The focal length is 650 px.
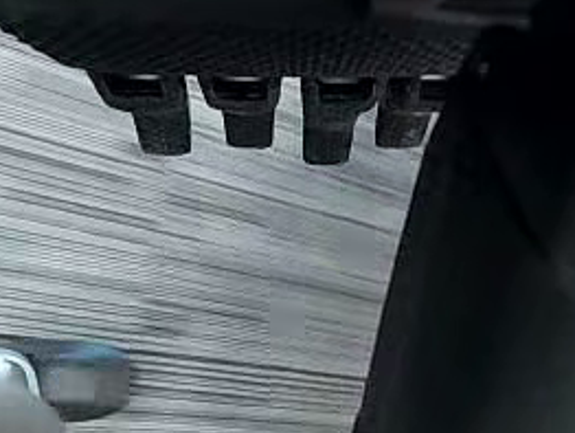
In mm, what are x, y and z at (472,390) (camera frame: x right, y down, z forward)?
(16, 14, 54)

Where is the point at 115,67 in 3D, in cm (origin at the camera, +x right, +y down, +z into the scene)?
(-2.2, -1.9, 8.6)

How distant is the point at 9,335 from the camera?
58.7 cm

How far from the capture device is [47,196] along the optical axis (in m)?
0.619

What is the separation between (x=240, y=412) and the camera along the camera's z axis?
0.690 meters

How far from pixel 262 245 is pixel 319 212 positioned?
0.289ft

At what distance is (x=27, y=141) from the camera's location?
61.8cm

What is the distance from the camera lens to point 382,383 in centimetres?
6.7

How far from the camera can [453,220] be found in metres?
0.055

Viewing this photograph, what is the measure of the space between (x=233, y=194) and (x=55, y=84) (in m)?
0.205

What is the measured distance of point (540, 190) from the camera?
0.048m

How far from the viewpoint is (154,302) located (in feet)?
2.156

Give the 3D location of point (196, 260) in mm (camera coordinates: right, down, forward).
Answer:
(-94, 45, 686)

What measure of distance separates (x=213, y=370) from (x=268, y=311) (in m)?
0.090

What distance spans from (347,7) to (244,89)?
60mm

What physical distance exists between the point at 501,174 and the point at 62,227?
615 mm

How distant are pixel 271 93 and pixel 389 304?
79 mm

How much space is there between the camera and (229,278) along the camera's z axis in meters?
0.702
